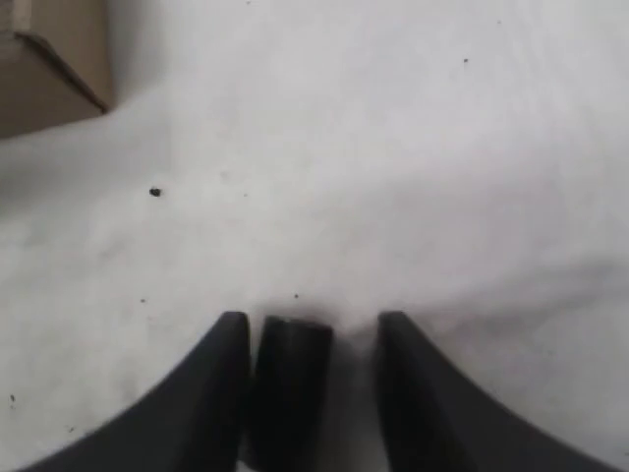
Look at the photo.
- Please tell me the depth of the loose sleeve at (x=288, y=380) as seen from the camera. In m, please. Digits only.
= 0.110
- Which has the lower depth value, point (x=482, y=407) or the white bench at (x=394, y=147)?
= point (x=482, y=407)
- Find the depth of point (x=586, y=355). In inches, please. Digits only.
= 4.7
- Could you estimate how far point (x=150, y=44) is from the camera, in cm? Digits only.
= 16.3
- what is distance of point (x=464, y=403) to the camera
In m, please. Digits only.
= 0.078
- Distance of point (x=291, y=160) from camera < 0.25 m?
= yes
